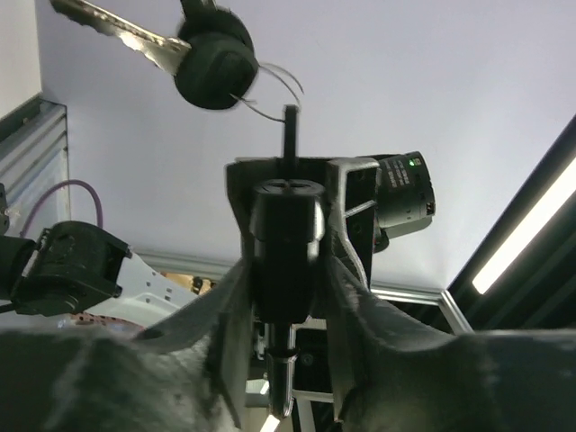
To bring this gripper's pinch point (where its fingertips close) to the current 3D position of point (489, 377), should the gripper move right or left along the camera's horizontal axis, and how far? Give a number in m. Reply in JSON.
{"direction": "right", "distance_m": 0.026}

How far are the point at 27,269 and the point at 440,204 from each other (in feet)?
2.38

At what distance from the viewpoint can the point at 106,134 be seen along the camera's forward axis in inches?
23.34

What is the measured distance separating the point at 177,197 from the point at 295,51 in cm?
34.5

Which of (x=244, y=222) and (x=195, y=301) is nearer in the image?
(x=195, y=301)

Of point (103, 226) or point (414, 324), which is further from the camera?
point (103, 226)

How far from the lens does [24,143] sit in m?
0.45

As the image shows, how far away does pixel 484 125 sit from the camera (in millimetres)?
669

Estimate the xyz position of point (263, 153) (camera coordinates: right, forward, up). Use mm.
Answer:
(-56, 647, 113)

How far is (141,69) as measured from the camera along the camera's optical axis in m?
0.54

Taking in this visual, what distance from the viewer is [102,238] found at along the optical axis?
35.6 centimetres

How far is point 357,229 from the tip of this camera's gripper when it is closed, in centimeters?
5.9

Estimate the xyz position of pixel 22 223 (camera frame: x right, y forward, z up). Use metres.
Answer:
(-0.378, 0.485, -0.012)

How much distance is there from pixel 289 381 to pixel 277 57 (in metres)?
0.52

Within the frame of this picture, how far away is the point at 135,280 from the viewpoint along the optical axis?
1.206ft

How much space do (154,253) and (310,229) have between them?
704 millimetres

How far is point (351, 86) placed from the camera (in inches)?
23.35

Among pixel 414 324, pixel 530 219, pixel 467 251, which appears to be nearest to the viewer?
pixel 414 324

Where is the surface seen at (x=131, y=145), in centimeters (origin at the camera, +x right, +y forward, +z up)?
(-28.2, 60.9, 12.2)

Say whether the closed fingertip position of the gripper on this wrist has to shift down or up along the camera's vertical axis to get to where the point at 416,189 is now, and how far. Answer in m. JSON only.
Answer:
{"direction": "up", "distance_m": 0.039}

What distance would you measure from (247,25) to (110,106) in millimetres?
258

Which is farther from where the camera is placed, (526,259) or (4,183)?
(526,259)

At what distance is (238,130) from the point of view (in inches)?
24.22

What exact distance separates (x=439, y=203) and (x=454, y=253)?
184mm

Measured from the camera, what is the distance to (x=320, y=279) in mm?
131

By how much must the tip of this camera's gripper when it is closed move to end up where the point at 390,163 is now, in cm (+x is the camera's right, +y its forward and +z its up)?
(7.8, 12.5, 6.0)

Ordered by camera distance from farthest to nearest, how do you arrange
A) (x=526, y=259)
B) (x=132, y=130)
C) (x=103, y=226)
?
1. (x=526, y=259)
2. (x=103, y=226)
3. (x=132, y=130)
